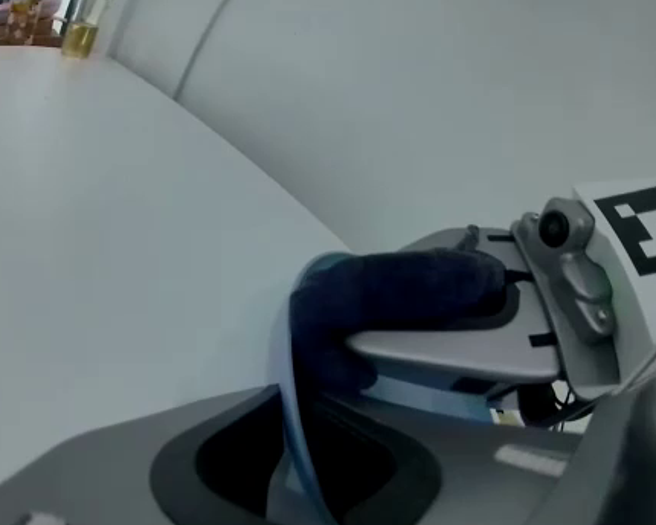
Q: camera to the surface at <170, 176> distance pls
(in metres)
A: 0.195 meters
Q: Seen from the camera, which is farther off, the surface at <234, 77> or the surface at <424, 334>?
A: the surface at <234, 77>
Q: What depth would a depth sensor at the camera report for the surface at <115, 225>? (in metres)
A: 0.127 meters
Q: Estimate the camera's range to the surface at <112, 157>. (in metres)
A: 0.155 meters
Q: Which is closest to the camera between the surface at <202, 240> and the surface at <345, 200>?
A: the surface at <202, 240>
